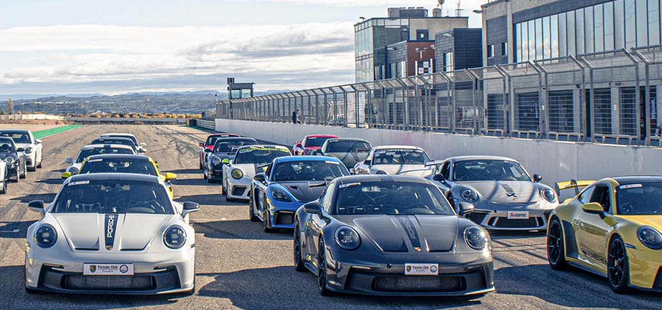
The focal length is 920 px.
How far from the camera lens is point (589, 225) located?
1044 cm

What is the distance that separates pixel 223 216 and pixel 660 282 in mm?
8705

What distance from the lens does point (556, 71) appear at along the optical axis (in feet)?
63.2

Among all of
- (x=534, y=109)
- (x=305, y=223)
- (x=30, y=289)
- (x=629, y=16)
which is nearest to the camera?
(x=30, y=289)

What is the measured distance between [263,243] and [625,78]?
7.74 metres

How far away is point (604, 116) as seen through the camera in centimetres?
1793

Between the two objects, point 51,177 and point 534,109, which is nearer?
point 534,109

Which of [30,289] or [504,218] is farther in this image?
[504,218]

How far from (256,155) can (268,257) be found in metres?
8.39

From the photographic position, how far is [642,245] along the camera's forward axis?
30.8 ft

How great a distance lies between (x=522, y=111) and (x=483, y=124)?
247 centimetres

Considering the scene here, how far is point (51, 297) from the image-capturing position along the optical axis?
28.0ft

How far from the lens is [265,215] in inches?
556

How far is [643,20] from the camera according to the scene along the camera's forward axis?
40252 mm

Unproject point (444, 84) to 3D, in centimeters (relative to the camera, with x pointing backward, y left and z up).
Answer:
(-2547, -304, 193)

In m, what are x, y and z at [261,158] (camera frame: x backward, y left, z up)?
(-19.44, 1.46, -0.08)

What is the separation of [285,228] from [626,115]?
697 centimetres

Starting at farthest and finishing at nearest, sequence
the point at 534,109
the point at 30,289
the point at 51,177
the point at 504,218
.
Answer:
1. the point at 51,177
2. the point at 534,109
3. the point at 504,218
4. the point at 30,289

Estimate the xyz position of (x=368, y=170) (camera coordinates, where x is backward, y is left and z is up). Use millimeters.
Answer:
(-19177, -749, -323)

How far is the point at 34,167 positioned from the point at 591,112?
18.6 metres

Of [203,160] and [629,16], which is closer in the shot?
[203,160]

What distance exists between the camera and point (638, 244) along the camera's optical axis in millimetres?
9430

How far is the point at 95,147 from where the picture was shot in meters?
22.3
